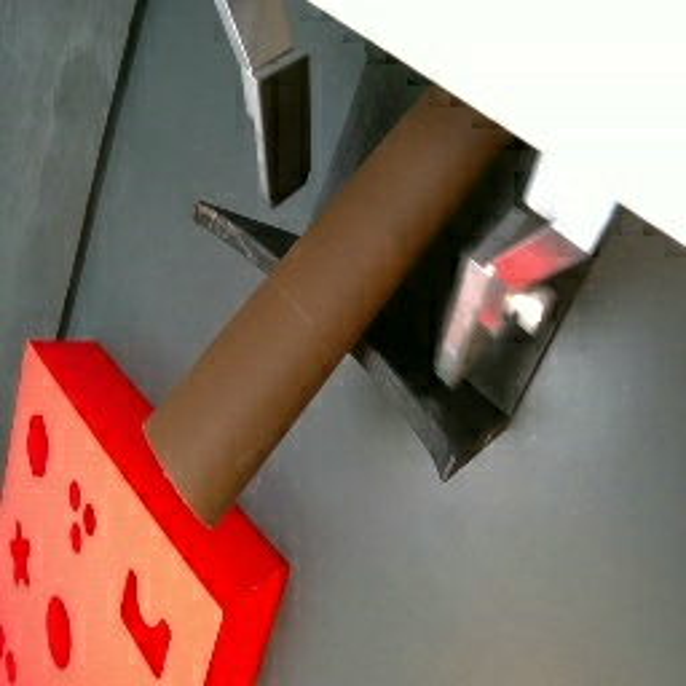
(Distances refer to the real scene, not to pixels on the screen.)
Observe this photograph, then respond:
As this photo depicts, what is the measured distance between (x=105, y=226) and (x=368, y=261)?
0.958 ft

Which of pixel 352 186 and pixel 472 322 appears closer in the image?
pixel 472 322

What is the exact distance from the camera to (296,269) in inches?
5.06

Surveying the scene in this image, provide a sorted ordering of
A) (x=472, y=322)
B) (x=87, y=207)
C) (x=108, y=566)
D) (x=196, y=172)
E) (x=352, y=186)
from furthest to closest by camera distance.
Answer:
1. (x=87, y=207)
2. (x=196, y=172)
3. (x=108, y=566)
4. (x=352, y=186)
5. (x=472, y=322)

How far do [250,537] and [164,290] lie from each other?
144 mm

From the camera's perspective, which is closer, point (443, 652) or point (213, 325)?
point (443, 652)

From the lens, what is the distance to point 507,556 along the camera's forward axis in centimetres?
17.1

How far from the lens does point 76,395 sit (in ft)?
0.909

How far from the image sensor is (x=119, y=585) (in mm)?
236

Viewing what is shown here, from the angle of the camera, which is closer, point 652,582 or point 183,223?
point 652,582

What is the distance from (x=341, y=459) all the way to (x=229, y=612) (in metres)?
0.075

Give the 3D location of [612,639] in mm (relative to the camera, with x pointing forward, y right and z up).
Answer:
(151, 101, -80)

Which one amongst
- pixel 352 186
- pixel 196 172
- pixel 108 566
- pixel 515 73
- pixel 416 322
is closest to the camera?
pixel 515 73

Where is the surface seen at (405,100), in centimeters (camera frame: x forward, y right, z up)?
(18.8, 3.2, 8.3)

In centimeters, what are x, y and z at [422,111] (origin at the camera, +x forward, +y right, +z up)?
(14.4, 3.0, 6.1)

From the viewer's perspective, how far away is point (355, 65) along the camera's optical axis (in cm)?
21.1

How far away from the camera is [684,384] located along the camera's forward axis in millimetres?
140

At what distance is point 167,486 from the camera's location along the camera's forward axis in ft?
0.801

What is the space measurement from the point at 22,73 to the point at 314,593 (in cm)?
33.9

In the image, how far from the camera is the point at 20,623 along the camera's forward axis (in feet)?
1.014

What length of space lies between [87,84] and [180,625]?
0.294 metres

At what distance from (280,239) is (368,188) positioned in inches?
2.35

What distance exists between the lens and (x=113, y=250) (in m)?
0.331
